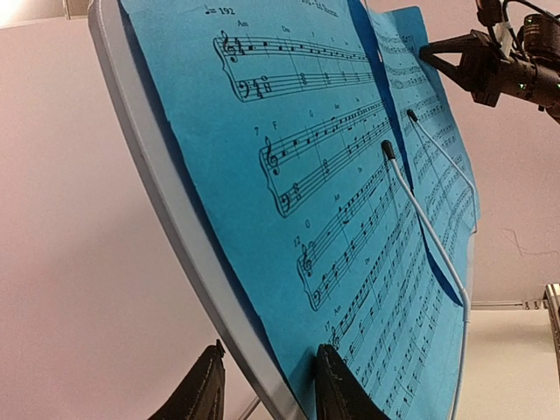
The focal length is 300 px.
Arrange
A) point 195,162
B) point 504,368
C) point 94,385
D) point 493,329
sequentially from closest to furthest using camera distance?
point 195,162 → point 94,385 → point 504,368 → point 493,329

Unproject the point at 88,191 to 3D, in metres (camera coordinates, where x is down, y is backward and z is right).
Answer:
(-0.021, -0.401, -0.282)

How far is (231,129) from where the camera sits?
7.9cm

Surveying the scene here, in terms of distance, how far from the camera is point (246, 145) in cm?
8.2

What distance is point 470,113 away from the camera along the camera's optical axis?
56.6cm

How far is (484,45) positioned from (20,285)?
2.168 ft

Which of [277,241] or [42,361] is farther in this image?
[42,361]

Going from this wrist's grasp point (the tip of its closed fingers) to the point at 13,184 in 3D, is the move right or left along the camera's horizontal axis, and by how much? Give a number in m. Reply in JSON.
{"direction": "left", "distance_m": 0.353}

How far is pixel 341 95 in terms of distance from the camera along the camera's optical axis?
0.485 feet

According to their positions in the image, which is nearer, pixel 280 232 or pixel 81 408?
pixel 280 232

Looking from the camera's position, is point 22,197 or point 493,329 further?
point 493,329

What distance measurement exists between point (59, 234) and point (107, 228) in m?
0.082

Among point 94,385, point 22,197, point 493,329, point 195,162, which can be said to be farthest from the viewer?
point 493,329

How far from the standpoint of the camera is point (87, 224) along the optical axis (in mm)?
395

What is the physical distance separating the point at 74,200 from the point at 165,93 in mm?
416

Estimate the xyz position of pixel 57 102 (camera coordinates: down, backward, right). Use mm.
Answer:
(-155, -354, -326)

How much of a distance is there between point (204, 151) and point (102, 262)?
0.433 m

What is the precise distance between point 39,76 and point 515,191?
39.25 inches

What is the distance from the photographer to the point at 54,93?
1.145ft

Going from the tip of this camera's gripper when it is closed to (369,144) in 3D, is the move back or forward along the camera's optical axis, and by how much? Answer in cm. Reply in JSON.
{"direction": "forward", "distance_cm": 7.1}

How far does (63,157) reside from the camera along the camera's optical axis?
1.200ft

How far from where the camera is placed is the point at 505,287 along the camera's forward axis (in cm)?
65.1

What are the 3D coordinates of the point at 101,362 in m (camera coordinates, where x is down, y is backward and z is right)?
(0.253, -0.379, -0.274)

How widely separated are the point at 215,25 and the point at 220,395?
0.122 meters

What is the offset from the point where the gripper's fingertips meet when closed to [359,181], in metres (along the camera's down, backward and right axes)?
(-0.064, -0.050, 0.043)

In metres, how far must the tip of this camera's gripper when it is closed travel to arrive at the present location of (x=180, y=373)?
0.523

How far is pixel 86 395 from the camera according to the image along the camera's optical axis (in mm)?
343
